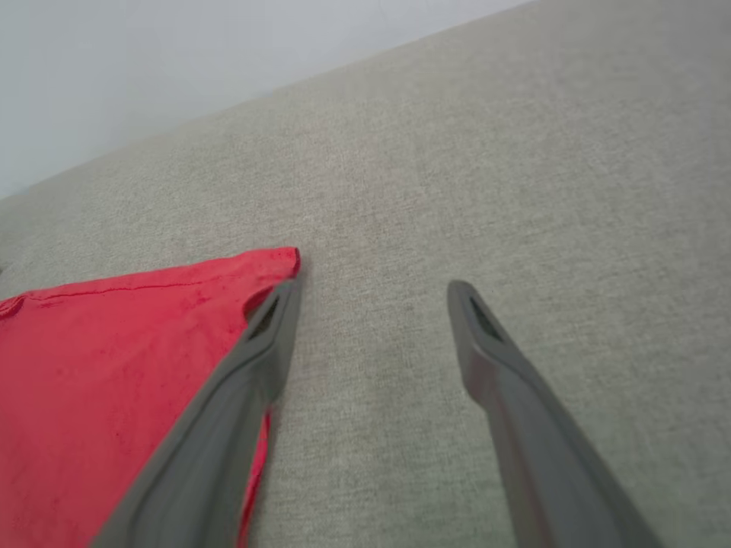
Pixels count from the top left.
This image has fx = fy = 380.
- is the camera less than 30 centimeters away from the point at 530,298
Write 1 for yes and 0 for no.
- 1
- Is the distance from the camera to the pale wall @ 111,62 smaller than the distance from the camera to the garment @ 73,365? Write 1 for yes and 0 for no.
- 0
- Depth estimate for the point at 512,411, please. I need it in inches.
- 2.7 inches
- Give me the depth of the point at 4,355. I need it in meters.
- 0.225 meters
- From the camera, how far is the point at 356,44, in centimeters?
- 47.5 centimeters
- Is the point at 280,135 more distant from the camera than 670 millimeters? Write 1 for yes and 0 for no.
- 0
